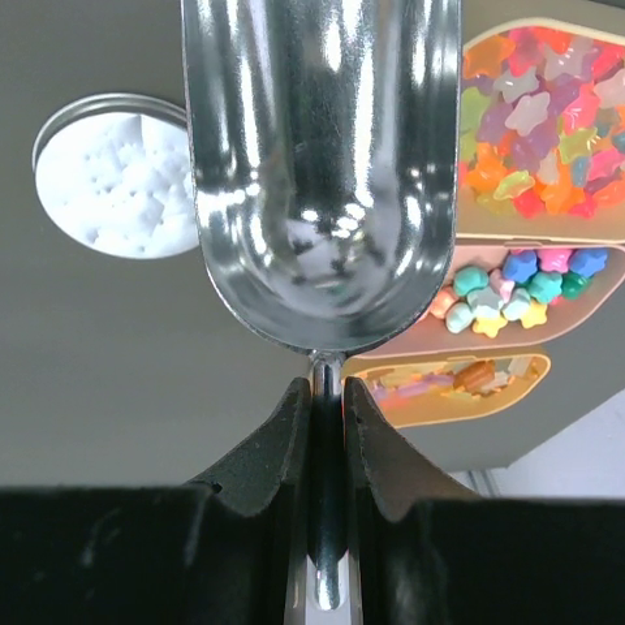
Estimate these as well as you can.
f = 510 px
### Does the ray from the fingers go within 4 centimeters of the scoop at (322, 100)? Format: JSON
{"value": false}

